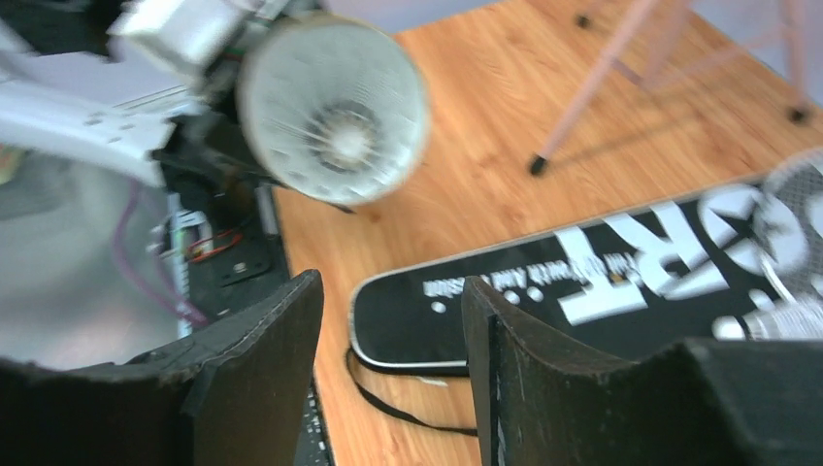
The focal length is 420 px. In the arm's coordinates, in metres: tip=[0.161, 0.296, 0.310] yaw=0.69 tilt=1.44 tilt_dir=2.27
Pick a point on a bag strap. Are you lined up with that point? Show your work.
Bag strap: pixel (370, 397)
Spot straight below the gripper: (432, 413)
Gap right in the picture ≈ -0.061 m
Gap up in the picture ≈ 0.015 m
Picture right, in the arm's axes = (cos(yaw), sin(yaw)) = (cos(0.69), sin(0.69)) = (0.771, 0.637)
Picture up, in the arm's axes = (-sin(yaw), cos(yaw)) = (-0.637, 0.771)
Move = gap right × picture right + gap up × picture up = -0.061 × (0.771, 0.637) + 0.015 × (-0.637, 0.771) = (-0.057, -0.027) m
New position = tip + move = (0.161, 0.296) + (-0.057, -0.027) = (0.104, 0.269) m
Distance to move = √((-0.057)² + (-0.027)²) = 0.063 m
Lined up (within 0.02 m)? 0.063 ≥ 0.02, so no
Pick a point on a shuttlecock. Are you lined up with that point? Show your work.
Shuttlecock: pixel (793, 320)
Spot straight below the gripper: (432, 413)
Gap right in the picture ≈ 0.334 m
Gap up in the picture ≈ 0.068 m
Picture right, in the arm's axes = (cos(yaw), sin(yaw)) = (cos(0.69), sin(0.69)) = (0.771, 0.637)
Picture up, in the arm's axes = (-sin(yaw), cos(yaw)) = (-0.637, 0.771)
Move = gap right × picture right + gap up × picture up = 0.334 × (0.771, 0.637) + 0.068 × (-0.637, 0.771) = (0.214, 0.265) m
New position = tip + move = (0.161, 0.296) + (0.214, 0.265) = (0.375, 0.561) m
Distance to move = √(0.214² + 0.265²) = 0.341 m
Lined up (within 0.02 m)? 0.341 ≥ 0.02, so no
